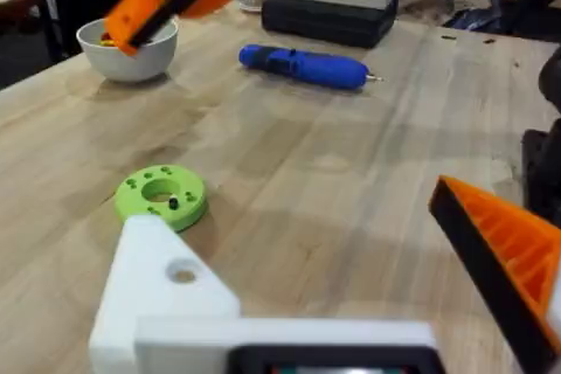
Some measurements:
Prompt: How far should the jaws open to grab the blue screwdriver at (304,66)? In millimetres, please. Number only.
Response: 45

Prompt: How long is the blue screwdriver at (304,66), as best you can tell? In millimetres, please. Number only.
Response: 207

Prompt: Which lies at the greater depth: the lime-green holder at (160,194) or the white bowl at (133,67)?
Response: white bowl

Prompt: How far from the camera would you say the blue screwdriver at (304,66) is? In millimetres, please. Number only.
Response: 640

